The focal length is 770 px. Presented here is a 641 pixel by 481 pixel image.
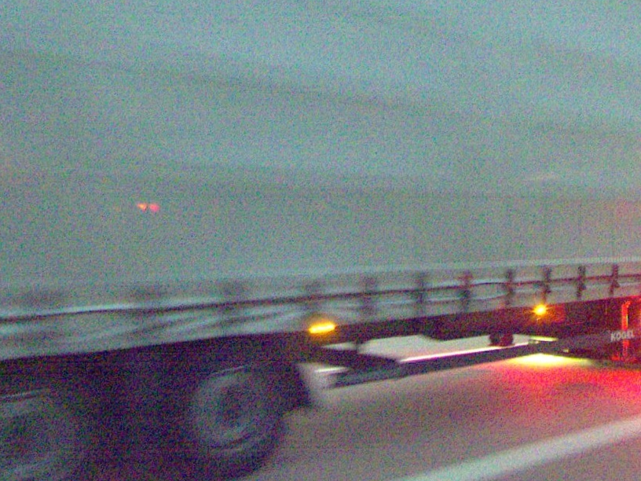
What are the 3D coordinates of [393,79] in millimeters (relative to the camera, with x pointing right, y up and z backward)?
(535, 1122, -5619)

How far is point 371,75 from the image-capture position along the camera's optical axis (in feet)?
18.0

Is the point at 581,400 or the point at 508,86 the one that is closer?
the point at 508,86

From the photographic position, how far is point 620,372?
7889mm

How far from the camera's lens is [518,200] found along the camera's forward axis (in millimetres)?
6597

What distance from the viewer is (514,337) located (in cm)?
745

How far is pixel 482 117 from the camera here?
6174 mm

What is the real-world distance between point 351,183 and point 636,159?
3.69 meters

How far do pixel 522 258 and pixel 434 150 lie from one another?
4.39ft

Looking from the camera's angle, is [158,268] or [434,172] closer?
[158,268]

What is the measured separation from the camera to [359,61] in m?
5.44

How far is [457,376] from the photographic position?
8484 mm

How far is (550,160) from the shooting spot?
683 centimetres

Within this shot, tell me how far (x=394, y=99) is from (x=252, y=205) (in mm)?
1451

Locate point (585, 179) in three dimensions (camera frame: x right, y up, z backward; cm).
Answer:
(246, 55, -712)

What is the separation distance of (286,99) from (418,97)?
1196mm

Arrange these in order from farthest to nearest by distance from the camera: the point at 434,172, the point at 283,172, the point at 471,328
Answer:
the point at 471,328
the point at 434,172
the point at 283,172

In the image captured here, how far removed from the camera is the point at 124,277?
433 cm

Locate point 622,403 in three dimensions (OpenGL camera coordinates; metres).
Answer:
(2.77, -1.44, -7.03)

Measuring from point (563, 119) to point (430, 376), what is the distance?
3047 mm

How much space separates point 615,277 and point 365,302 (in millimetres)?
3263

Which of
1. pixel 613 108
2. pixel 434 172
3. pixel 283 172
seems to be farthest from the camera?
pixel 613 108

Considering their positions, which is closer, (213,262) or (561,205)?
(213,262)
